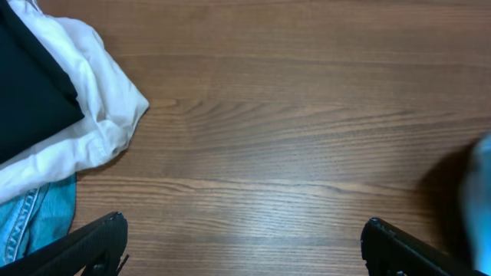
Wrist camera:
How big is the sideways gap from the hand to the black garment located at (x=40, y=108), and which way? Left 204 millimeters.
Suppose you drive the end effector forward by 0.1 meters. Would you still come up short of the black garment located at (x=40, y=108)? Yes.
